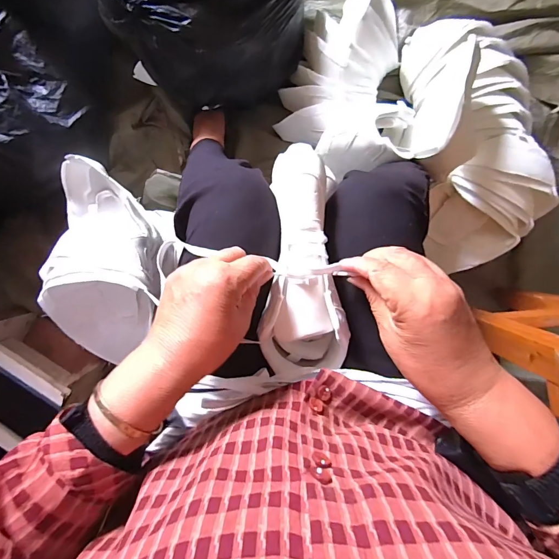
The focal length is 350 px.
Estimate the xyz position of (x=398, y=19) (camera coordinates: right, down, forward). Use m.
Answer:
(0.271, -0.600, 0.740)

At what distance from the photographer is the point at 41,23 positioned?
0.554 m

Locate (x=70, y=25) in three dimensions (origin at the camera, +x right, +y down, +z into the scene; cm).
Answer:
(-40.0, -48.7, 56.2)

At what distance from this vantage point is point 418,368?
11.33 inches

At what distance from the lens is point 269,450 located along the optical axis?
0.263m

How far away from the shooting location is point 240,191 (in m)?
0.357

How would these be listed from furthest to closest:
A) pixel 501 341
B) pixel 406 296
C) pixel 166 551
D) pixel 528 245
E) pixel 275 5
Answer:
pixel 528 245 → pixel 275 5 → pixel 501 341 → pixel 406 296 → pixel 166 551

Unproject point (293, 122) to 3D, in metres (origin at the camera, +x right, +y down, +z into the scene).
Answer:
(0.027, -0.335, 0.688)

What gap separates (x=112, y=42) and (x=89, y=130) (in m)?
0.191

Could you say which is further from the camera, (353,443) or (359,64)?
(359,64)

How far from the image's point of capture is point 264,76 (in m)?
0.677

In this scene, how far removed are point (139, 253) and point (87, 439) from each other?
0.272 m

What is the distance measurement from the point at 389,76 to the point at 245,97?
0.336 m

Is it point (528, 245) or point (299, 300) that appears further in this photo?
point (528, 245)

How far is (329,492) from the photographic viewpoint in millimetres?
225

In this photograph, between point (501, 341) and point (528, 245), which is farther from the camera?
point (528, 245)

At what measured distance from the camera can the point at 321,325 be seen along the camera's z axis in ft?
1.155

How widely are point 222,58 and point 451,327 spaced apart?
0.606 metres

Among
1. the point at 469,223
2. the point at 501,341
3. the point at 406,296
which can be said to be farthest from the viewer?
the point at 469,223

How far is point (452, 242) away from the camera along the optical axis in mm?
757

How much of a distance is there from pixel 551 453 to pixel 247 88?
0.707 meters

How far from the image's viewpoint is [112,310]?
53.9cm

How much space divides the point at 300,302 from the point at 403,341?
0.329 feet
